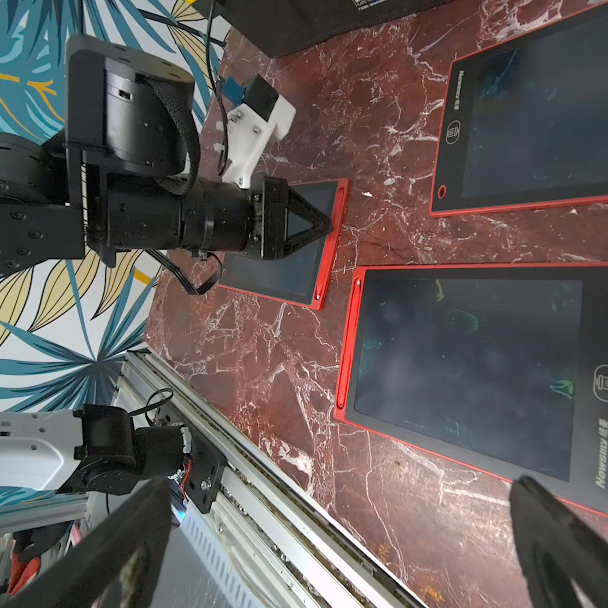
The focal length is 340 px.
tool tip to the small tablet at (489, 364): 19.6 cm
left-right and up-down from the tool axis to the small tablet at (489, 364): 11.2 cm to the right, 6.6 cm down
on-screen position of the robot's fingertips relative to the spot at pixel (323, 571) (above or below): above
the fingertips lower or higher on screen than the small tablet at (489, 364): lower
